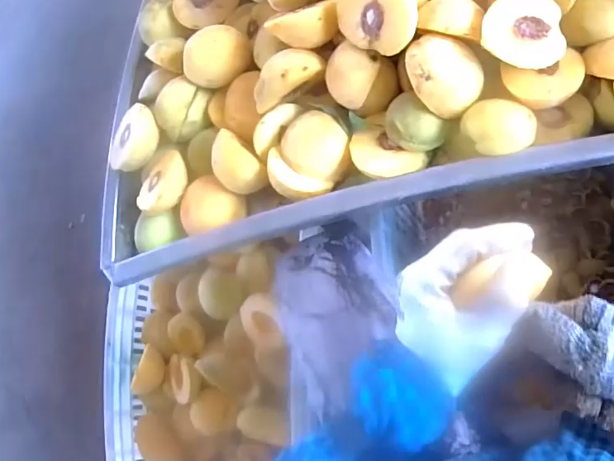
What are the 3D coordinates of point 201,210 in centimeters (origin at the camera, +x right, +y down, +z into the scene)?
(-10.9, -2.2, 51.3)

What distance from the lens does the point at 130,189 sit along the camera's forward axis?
0.644 meters

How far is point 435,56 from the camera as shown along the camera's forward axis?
0.387 m

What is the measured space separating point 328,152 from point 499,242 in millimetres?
207

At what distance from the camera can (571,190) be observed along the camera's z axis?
70.9 cm

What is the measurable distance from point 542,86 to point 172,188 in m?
0.372

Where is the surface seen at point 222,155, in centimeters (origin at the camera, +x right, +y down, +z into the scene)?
(-8.7, -7.3, 49.9)

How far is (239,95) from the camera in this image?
0.524m

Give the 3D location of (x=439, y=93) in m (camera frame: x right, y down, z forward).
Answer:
(0.100, -0.112, 0.394)

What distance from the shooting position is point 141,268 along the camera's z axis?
52.9 centimetres

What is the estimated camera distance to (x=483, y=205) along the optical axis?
81.4 centimetres

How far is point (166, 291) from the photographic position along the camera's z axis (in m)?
0.921

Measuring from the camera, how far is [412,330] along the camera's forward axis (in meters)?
0.309

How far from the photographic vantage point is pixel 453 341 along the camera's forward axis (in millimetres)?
290
